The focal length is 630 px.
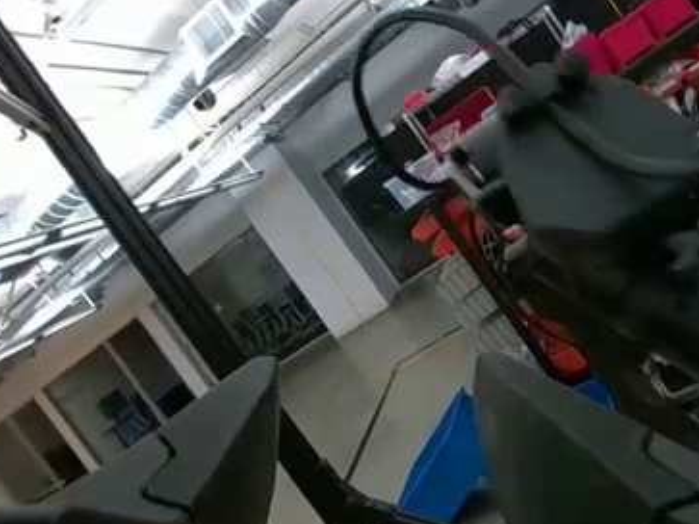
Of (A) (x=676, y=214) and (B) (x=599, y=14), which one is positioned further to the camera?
(B) (x=599, y=14)

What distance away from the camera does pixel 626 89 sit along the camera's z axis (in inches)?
9.42

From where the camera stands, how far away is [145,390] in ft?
18.52

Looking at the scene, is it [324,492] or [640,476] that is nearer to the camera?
[640,476]

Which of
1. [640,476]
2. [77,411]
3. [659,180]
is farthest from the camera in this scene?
[77,411]

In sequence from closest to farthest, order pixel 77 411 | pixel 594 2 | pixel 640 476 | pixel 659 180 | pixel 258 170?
pixel 640 476 < pixel 659 180 < pixel 594 2 < pixel 77 411 < pixel 258 170

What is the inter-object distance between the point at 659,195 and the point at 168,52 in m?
4.51

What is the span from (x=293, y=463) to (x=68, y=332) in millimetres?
5375

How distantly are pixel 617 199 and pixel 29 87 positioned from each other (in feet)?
2.35

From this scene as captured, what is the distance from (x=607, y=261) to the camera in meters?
0.25

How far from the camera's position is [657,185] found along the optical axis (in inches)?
8.59

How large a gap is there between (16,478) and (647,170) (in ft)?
19.96

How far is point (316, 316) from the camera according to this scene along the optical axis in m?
6.20

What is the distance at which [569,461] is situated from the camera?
0.07m

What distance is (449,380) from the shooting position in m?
4.23

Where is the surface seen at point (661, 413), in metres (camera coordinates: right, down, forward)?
(0.321, 0.157, 0.655)

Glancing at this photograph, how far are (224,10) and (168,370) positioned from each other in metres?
3.24

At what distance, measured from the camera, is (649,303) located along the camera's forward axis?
271mm

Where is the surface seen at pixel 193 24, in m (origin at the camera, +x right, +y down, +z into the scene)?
(-1.056, -1.601, 4.147)

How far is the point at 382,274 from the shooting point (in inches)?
243.64

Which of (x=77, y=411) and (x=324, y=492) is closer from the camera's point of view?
(x=324, y=492)

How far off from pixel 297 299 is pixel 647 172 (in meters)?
6.02

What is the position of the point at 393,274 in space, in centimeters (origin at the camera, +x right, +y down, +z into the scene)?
(42.5, 12.7, 618.5)
